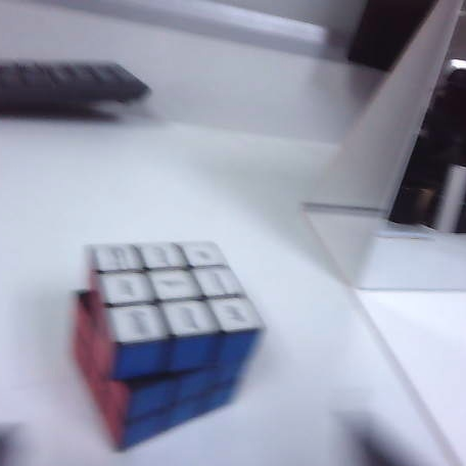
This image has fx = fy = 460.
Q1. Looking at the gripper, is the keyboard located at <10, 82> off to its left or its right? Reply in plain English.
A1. It's left for the keyboard located at <10, 82>.

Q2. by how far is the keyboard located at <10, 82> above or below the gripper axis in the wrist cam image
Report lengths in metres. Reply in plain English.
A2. Roughly 0.009 m up.

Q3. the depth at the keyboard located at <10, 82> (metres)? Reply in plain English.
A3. It's roughly 0.401 m from the lens.

